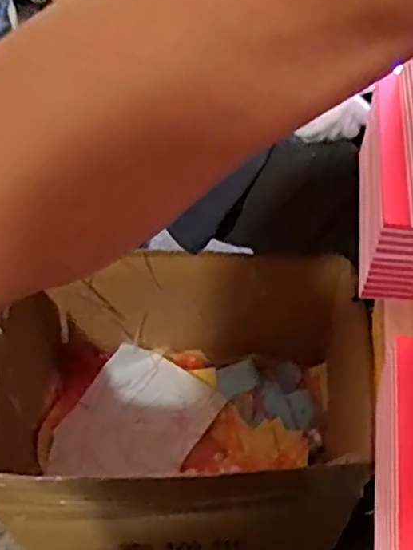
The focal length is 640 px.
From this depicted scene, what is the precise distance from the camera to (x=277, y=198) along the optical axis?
916 millimetres

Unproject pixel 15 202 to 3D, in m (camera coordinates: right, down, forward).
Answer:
(-0.059, -0.022, 0.209)

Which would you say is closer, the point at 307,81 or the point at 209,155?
the point at 307,81

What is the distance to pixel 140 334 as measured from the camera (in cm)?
121.9

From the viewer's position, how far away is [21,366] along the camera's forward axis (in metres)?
1.074

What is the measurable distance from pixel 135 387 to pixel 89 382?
0.299 ft

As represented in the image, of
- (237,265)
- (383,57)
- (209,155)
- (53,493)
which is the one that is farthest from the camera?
(237,265)

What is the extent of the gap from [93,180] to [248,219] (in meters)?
0.780

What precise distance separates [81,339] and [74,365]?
59 mm

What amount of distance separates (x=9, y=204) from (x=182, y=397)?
3.479ft

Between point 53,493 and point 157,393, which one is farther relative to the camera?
point 157,393

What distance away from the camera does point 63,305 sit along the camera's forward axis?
1.145 m

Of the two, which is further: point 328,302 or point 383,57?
point 328,302

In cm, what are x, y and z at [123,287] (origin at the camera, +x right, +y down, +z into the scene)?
(-14.1, 2.4, 112.4)

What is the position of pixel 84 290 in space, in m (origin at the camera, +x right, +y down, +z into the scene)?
(-0.208, 0.030, 1.125)

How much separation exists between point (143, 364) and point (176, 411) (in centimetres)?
11.3

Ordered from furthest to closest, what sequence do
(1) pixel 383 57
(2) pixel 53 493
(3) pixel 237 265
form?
1. (3) pixel 237 265
2. (2) pixel 53 493
3. (1) pixel 383 57

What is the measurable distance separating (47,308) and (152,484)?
0.458 meters

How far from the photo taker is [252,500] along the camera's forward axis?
904 millimetres

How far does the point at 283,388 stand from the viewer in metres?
1.242

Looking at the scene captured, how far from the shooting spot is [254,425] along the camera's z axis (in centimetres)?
121.8

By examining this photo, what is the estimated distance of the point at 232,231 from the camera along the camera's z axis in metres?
1.000

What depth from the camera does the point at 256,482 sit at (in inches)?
34.29
